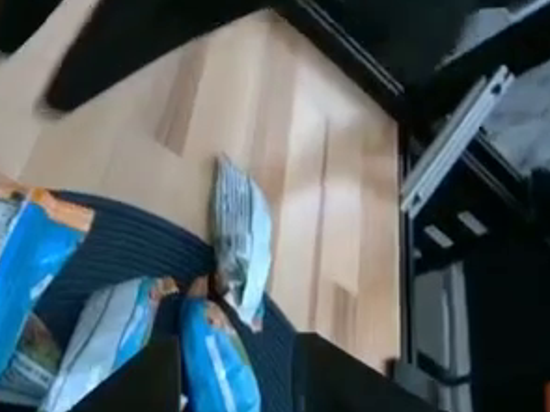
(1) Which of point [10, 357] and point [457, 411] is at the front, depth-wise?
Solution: point [10, 357]
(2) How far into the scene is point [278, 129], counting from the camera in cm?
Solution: 48.0
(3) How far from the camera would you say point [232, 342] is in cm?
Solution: 31.4
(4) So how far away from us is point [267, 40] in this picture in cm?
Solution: 52.1
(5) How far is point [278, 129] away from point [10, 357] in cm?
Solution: 30.1
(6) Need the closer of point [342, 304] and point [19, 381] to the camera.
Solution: point [19, 381]
